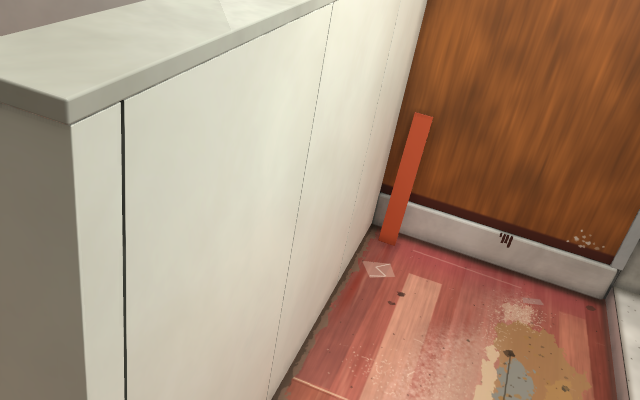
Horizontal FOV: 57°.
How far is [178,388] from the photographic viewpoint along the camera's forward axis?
561mm

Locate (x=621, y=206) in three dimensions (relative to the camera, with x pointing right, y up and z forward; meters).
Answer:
(0.678, -0.015, 1.314)

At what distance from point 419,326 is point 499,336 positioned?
0.176m

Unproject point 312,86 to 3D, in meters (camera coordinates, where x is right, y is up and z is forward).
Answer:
(-0.009, 0.130, 0.668)

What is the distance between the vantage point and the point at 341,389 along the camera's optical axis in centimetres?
105.7

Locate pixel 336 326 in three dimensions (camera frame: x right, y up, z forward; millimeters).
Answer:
(34, -259, 1196)

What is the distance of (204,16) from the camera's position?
45.6 cm

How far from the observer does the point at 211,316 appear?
0.587 meters

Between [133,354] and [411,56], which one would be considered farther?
[411,56]

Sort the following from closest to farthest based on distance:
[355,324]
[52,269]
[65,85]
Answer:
1. [65,85]
2. [52,269]
3. [355,324]

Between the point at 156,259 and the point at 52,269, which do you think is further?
the point at 156,259

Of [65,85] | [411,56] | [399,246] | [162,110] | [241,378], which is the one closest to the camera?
[65,85]

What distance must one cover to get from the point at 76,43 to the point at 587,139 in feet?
3.861

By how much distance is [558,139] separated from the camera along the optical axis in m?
1.298

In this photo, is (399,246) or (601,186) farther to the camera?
(399,246)

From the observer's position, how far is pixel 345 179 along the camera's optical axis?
1.026 metres

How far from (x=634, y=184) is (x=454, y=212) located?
0.402 meters

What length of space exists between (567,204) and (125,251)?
1.196m

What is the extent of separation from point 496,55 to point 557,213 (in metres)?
0.401

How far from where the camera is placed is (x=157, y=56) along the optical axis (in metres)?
0.361

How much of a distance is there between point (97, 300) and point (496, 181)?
1166mm

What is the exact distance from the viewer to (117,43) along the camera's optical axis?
369 millimetres

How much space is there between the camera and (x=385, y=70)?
41.85 inches
